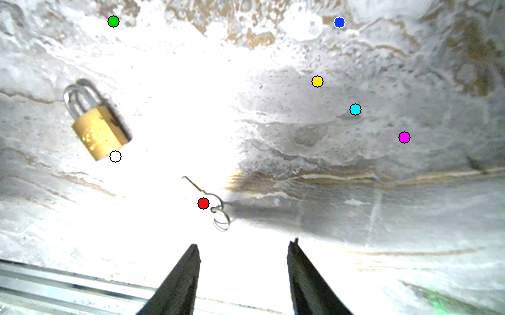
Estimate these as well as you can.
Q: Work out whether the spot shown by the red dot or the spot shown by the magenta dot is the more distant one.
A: spot shown by the red dot
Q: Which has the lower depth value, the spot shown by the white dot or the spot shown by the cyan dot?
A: spot shown by the cyan dot
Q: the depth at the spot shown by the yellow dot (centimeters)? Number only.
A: 8.2
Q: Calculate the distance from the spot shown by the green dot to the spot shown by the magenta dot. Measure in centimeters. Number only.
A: 15.4
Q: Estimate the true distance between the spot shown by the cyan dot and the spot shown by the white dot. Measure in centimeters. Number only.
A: 14.5
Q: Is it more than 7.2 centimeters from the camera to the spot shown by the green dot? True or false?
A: true
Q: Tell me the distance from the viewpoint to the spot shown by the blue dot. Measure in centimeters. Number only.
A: 7.4
